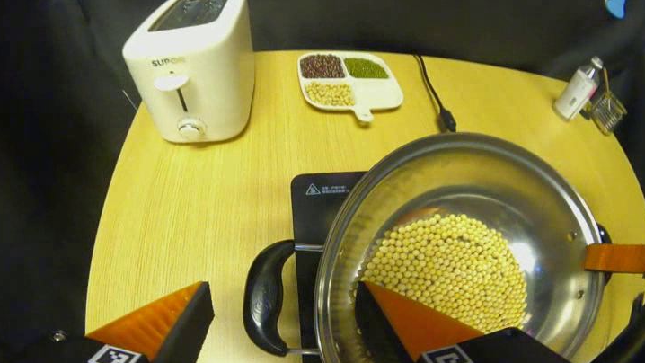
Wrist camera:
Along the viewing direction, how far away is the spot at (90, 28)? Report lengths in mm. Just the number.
321

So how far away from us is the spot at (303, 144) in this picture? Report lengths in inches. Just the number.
13.9

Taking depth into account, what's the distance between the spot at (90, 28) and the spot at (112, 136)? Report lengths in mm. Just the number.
270

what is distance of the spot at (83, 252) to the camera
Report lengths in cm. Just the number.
37.1

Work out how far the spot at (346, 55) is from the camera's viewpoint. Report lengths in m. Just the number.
0.457

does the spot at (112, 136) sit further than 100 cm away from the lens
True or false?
False.

